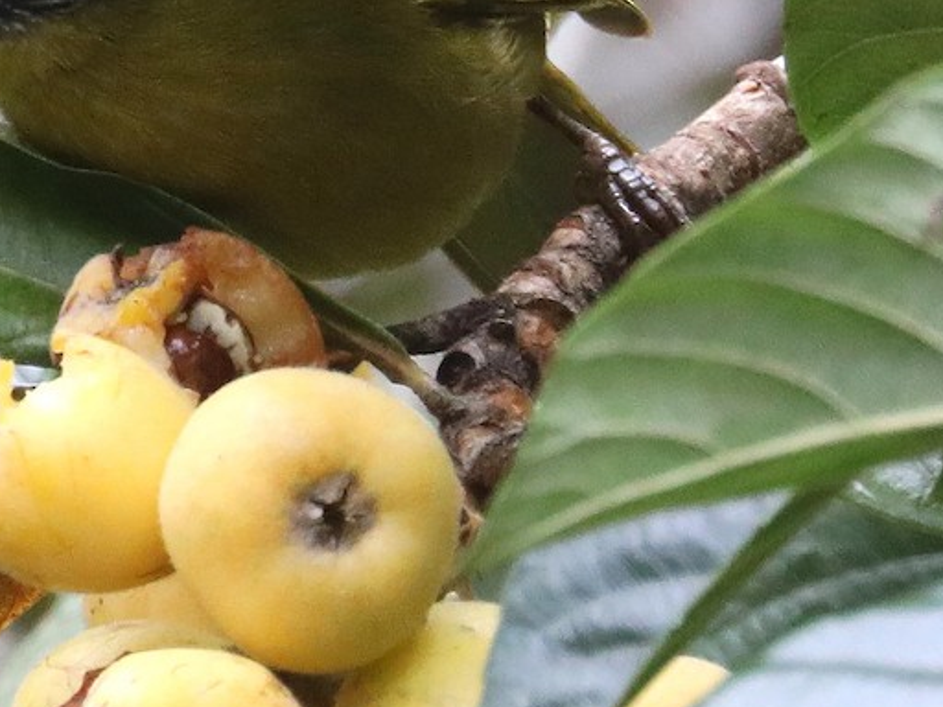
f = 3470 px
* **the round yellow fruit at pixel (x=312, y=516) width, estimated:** 3 cm
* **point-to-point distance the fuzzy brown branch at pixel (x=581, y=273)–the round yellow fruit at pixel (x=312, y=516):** 9 cm
